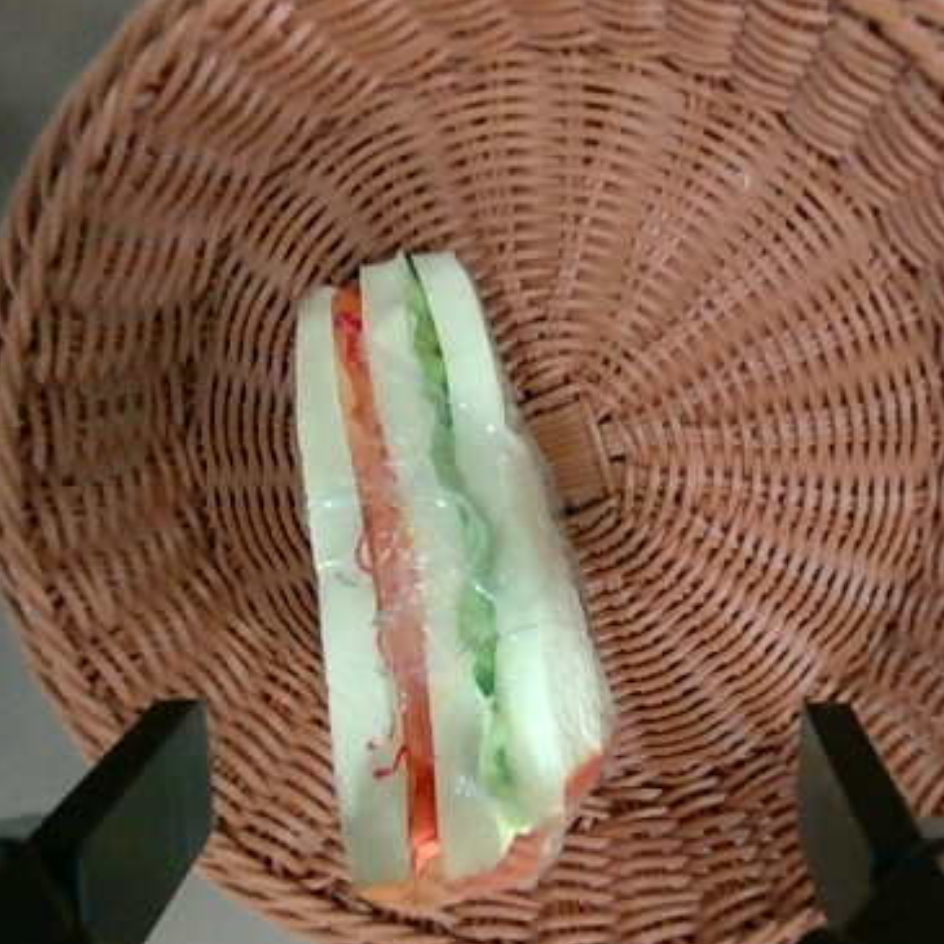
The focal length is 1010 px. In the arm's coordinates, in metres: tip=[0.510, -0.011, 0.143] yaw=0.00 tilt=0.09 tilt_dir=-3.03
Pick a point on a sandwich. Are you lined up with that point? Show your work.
Sandwich: pixel (466, 691)
Spot straight below the gripper: (551, 593)
Error right in the picture: about -0.015 m
Error up in the picture: about -0.013 m
Picture right, in the arm's axes = (cos(yaw), sin(yaw)) = (cos(0.00), sin(0.00)) = (1.000, 0.000)
Picture up, in the arm's axes = (-sin(yaw), cos(yaw)) = (0.000, 1.000)
Move = error right * picture right + error up * picture up = -0.015 * (1.000, 0.000) + (-0.013) * (0.000, 1.000) = (-0.015, -0.013) m
Target = tip + move = (0.510, -0.011) + (-0.015, -0.013) = (0.495, -0.024) m
Distance to move = sqrt((-0.015)^2 + (-0.013)^2) = 0.01985 m
Lined up (within 0.02 m)? 0.01985 < 0.02, so yes
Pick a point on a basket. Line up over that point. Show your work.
Basket: pixel (795, 252)
Spot straight below the gripper: (551, 593)
Error right in the picture: about 0.058 m
Error up in the picture: about 0.070 m
Picture right, in the arm's axes = (cos(yaw), sin(yaw)) = (cos(0.00), sin(0.00)) = (1.000, 0.000)
Picture up, in the arm's axes = (-sin(yaw), cos(yaw)) = (0.000, 1.000)
Move = error right * picture right + error up * picture up = 0.058 * (1.000, 0.000) + 0.070 * (0.000, 1.000) = (0.058, 0.070) m
Target = tip + move = (0.510, -0.011) + (0.058, 0.070) = (0.568, 0.059) m
Distance to move = sqrt(0.058^2 + 0.070^2) = 0.091 m
Lined up before the move (within 0.02 m)? 0.091 >= 0.02, so no
